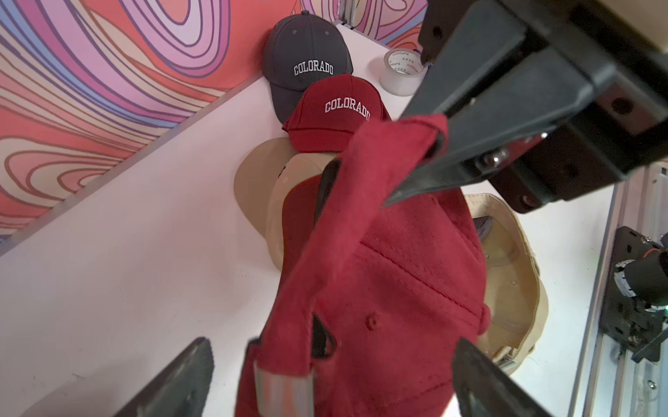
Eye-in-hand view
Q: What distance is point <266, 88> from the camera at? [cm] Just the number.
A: 57.5
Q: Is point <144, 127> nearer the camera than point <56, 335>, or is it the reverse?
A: point <56, 335>
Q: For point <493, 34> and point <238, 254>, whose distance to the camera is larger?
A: point <238, 254>
